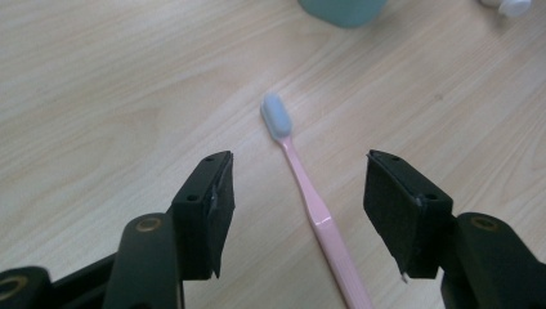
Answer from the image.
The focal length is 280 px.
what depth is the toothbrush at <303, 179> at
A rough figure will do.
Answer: 17 cm.
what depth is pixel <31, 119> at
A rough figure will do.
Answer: 16 cm.
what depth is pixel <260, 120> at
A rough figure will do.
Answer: 18 cm.
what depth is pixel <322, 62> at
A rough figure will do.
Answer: 20 cm.
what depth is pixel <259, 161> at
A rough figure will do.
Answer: 17 cm.
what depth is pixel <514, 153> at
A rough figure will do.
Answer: 20 cm.
